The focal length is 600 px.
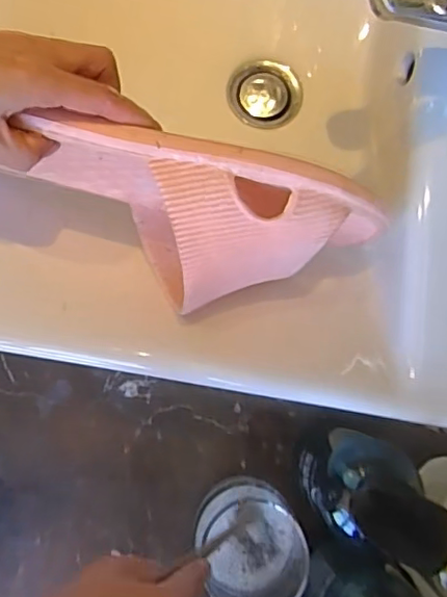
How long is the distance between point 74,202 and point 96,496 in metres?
0.231

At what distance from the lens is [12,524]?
47.7cm

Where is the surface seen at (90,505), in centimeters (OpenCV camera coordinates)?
(-10.3, 15.1, 48.7)

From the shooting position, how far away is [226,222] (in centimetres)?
31.1

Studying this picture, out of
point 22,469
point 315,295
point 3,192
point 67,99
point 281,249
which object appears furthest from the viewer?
point 22,469

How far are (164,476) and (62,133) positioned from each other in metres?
0.294

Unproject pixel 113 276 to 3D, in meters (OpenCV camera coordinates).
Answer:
(-0.071, -0.017, 0.381)

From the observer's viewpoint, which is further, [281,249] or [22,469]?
[22,469]

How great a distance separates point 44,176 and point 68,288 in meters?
0.071

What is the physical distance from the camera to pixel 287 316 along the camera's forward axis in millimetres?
401

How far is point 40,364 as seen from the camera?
1.565ft

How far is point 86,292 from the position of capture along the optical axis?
0.371 meters

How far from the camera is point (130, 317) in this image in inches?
14.59

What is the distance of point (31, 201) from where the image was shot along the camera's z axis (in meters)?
0.379

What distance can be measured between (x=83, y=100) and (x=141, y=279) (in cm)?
13.4

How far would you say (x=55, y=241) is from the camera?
0.376 metres

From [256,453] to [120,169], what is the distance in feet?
0.849

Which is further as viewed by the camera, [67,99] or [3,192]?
[3,192]

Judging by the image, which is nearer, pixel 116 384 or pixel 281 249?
pixel 281 249

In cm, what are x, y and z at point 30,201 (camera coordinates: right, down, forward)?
(-12.7, -6.5, 37.9)

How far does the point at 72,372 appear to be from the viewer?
0.480 metres

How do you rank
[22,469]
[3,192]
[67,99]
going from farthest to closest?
1. [22,469]
2. [3,192]
3. [67,99]

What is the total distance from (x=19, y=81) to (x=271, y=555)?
369 millimetres
